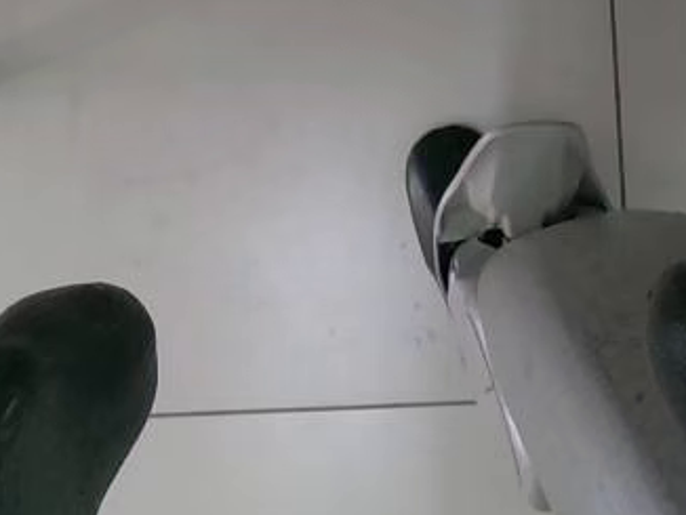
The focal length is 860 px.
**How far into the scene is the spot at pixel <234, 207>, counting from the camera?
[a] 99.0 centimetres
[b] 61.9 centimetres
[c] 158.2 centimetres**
b

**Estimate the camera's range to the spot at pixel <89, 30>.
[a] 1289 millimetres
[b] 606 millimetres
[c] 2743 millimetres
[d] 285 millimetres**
b

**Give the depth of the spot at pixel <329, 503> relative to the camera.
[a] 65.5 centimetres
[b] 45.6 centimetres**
a

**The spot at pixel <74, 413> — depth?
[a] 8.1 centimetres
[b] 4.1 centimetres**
a

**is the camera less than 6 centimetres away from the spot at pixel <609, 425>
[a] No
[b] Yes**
a

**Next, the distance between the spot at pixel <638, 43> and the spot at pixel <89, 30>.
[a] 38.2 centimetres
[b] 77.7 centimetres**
a

